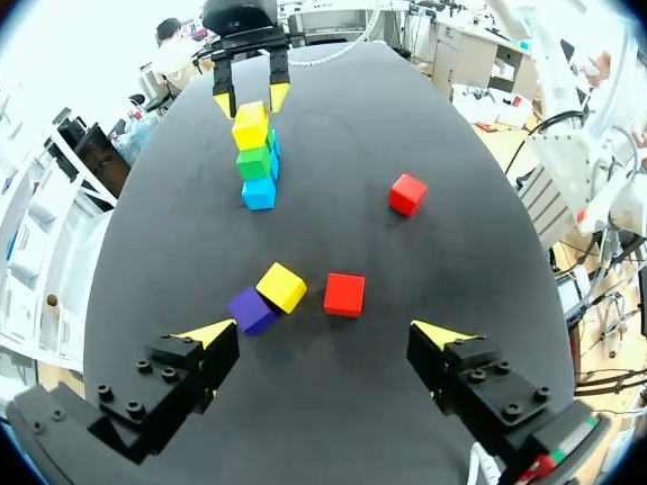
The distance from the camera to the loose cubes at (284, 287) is twenty centimetres.
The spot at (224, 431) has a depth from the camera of sixteen centimetres.
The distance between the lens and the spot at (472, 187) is twenty-six centimetres.
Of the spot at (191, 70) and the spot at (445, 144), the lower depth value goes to the spot at (445, 144).
